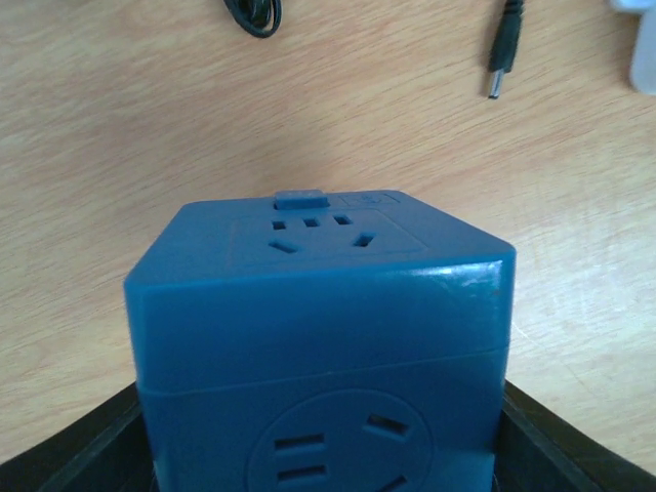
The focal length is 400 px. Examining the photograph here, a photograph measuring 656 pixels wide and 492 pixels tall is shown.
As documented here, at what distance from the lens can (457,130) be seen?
14.7cm

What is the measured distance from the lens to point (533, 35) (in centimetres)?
14.1

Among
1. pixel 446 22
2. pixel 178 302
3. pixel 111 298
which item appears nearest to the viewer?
pixel 178 302

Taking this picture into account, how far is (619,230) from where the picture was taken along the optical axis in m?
0.155

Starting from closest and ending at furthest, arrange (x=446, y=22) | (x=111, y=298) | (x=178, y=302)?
(x=178, y=302)
(x=446, y=22)
(x=111, y=298)

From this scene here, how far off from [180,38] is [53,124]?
0.057 m

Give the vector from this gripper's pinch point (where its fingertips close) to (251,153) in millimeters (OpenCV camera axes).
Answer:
(-28, -67, 54)

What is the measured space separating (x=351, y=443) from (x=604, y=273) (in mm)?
145

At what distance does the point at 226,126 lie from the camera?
0.147 meters

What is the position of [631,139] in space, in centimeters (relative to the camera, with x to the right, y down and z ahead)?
(11.4, -3.8, 14.8)

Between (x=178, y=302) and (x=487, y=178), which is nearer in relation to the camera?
(x=178, y=302)

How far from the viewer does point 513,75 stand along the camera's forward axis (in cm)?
14.3

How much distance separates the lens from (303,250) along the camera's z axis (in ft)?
0.205

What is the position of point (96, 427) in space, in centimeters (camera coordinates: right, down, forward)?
(-3.5, 2.8, 6.0)

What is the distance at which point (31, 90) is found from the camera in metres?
0.144

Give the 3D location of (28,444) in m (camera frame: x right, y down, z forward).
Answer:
(-0.130, 0.088, 0.174)

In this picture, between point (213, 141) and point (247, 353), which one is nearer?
point (247, 353)

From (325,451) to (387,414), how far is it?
0.011 meters

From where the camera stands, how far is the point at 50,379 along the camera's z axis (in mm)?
168

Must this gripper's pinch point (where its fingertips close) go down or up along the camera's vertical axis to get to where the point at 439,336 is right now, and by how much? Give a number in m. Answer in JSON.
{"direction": "up", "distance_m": 0.020}

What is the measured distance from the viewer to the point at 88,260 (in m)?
0.157

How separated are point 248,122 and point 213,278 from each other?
106 millimetres

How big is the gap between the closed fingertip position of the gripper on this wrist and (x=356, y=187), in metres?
0.079

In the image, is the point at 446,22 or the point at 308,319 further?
the point at 446,22

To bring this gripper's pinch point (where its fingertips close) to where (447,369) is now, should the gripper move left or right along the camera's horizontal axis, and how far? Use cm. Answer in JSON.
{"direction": "right", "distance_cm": 1.8}

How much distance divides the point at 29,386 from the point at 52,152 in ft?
0.327

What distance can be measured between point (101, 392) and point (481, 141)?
7.25 inches
